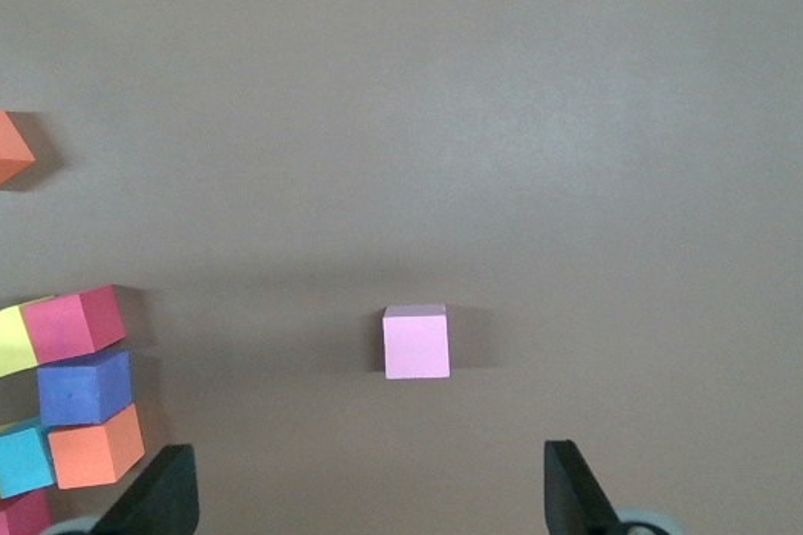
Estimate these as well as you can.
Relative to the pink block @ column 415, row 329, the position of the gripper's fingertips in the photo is lower.
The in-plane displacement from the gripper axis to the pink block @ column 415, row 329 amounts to 2 cm right and 7 cm down.
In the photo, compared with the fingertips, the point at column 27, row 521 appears lower.
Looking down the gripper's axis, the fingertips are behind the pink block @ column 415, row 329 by 38 cm.
